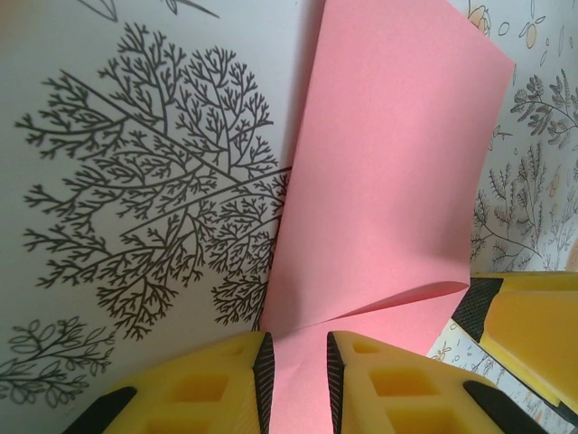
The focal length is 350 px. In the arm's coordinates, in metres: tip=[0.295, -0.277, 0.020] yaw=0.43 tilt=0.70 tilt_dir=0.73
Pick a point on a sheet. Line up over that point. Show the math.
Sheet: pixel (388, 163)
Going straight down, the gripper lands at: (288, 339)
Gap right in the image ≈ 0.037 m
Gap up in the image ≈ 0.046 m
Image right, in the arm's axes = (cos(yaw), sin(yaw)) = (cos(0.43), sin(0.43)) = (0.909, 0.417)
Image up, in the arm's axes = (-sin(yaw), cos(yaw)) = (-0.417, 0.909)
Move = gap right × image right + gap up × image up = 0.037 × (0.909, 0.417) + 0.046 × (-0.417, 0.909) = (0.014, 0.057) m
Target = tip + move = (0.295, -0.277) + (0.014, 0.057) = (0.309, -0.220) m
Distance to move = √(0.014² + 0.057²) = 0.059 m
Lined up to begin with (within 0.02 m)? 0.059 ≥ 0.02, so no
